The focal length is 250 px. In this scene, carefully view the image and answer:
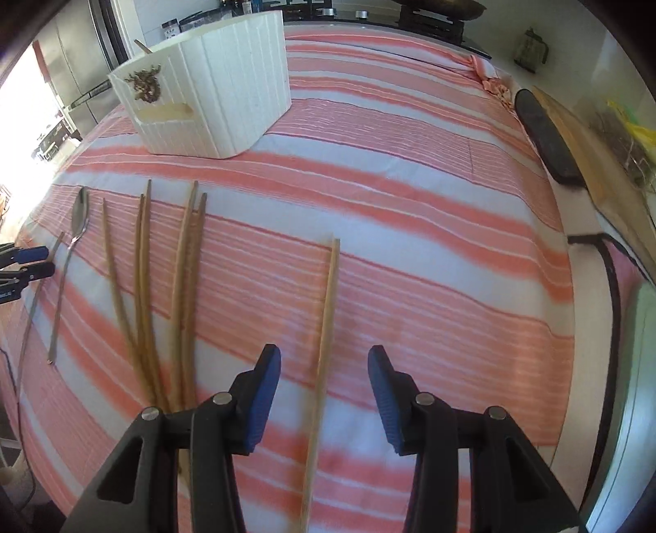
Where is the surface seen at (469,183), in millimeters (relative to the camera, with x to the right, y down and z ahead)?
(125, -86, 178)

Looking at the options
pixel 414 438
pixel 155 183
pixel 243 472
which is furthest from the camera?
pixel 155 183

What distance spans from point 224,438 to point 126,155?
1.169ft

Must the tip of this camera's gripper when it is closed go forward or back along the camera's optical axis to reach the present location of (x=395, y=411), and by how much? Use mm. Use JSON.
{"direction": "back", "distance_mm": 56}

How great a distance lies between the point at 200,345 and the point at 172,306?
3.5 centimetres

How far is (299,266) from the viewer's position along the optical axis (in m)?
0.155

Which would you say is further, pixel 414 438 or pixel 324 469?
pixel 324 469

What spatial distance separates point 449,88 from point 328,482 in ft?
1.624

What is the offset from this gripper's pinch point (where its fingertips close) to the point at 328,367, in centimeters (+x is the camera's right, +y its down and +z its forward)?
(0.1, 0.9, 0.2)

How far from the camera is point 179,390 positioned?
124 mm

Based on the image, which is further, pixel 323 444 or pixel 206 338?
pixel 206 338

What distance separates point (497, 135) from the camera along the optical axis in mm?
215

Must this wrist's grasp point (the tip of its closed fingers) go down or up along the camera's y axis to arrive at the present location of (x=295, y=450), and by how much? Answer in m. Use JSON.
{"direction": "down", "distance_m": 0.053}

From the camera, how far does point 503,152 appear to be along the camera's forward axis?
7.79 inches

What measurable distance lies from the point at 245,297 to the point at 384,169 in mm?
145

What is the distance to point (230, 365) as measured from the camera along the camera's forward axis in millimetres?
133

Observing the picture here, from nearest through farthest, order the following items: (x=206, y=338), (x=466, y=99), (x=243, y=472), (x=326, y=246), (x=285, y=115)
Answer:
(x=243, y=472) < (x=206, y=338) < (x=326, y=246) < (x=285, y=115) < (x=466, y=99)

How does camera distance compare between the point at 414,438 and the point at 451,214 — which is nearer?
the point at 414,438

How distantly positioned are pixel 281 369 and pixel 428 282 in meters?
0.101

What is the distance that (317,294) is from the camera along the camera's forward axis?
0.148 meters

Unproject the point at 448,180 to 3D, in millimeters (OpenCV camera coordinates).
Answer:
(105, -87, 180)

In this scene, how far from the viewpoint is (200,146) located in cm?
18.8

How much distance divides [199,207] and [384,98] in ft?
0.813

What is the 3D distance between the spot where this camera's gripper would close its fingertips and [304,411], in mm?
34

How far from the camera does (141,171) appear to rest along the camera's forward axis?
205mm

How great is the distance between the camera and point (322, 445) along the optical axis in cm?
11.5

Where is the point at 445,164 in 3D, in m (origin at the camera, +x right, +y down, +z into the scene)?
(0.108, -0.106, 0.188)
